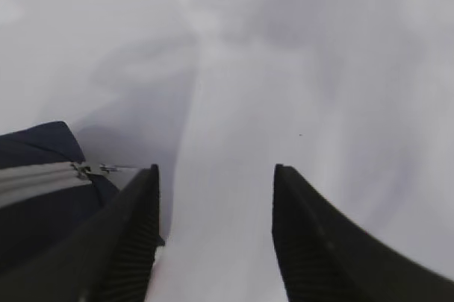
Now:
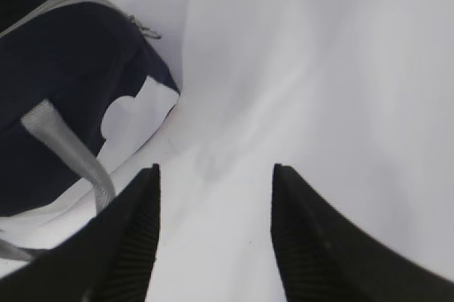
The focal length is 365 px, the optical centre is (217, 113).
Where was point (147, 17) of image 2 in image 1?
[111, 124]
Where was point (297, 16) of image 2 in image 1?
[331, 116]
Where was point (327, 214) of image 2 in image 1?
on the gripper
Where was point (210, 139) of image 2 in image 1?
out of view
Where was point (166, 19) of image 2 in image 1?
[138, 125]
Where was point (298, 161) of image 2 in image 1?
out of view
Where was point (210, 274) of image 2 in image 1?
out of view
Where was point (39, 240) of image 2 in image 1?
out of view
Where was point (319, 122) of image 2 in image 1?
hidden
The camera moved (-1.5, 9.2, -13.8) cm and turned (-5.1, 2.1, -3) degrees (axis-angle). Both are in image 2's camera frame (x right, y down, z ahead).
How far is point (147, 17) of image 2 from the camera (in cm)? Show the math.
Same point in image 1: (111, 124)
Lens distortion: small
Without the rotation = (111, 124) rotated by (5.1, -2.1, 3) degrees = (97, 85)
Shift in y = 85 - 17 = 68 px
Pixels from centre = 85 - 113 = -28 px
Depth = (focal length * move down - pixels from centre * move ahead) / shift = (365 * 9.2 - (-28) * (-13.8)) / 68 = (3358 - 386.4) / 68 = 2971.6 / 68 = 43.7 cm
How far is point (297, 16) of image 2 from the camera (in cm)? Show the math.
Same point in image 1: (331, 116)
Lens distortion: small
Without the rotation = (331, 116) rotated by (5.1, -2.1, 3) degrees = (317, 89)
Shift in y = 89 - 16 = 73 px
Pixels from centre = 89 - 113 = -24 px
Depth = (focal length * move down - pixels from centre * move ahead) / shift = (365 * 9.2 - (-24) * (-13.8)) / 73 = (3358 - 331.2) / 73 = 3026.8 / 73 = 41.5 cm
